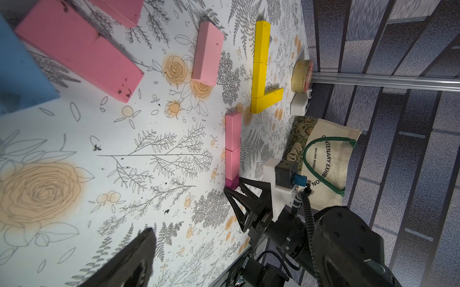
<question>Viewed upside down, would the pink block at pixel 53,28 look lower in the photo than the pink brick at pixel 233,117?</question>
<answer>yes</answer>
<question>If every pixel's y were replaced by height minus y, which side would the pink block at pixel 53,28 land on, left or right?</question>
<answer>left</answer>
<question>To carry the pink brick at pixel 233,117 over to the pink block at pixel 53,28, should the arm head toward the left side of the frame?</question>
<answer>yes</answer>
